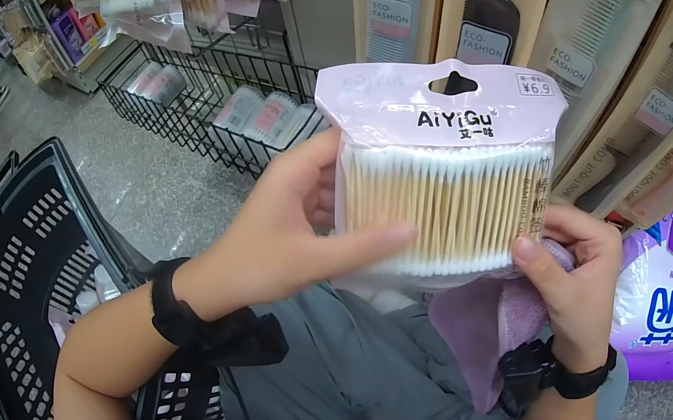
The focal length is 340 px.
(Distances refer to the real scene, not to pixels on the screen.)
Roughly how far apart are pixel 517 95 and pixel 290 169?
13.2 centimetres

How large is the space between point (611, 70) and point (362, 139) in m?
0.185

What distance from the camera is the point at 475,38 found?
20.5 cm

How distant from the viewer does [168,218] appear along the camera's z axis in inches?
31.02

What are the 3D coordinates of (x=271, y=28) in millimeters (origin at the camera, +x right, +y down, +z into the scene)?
(-82, -206, 354)

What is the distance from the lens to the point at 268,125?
0.429m

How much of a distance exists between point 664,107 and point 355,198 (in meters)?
0.238

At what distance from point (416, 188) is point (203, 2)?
214mm

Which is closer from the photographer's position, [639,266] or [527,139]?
[527,139]

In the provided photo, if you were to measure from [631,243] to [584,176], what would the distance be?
0.323 m

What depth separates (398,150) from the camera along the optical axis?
0.164 m

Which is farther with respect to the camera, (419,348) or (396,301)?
(396,301)

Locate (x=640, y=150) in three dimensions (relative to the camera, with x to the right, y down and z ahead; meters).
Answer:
(0.254, -0.043, 0.202)

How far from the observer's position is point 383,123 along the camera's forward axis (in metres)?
0.168

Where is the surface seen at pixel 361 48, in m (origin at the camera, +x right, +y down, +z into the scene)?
(0.019, -0.144, 0.282)

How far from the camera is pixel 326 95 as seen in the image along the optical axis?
17.4cm

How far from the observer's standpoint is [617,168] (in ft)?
0.761

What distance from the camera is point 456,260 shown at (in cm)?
18.5

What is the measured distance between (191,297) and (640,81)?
0.330 m

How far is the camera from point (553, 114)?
16.0 cm

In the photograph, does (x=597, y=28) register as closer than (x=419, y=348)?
Yes
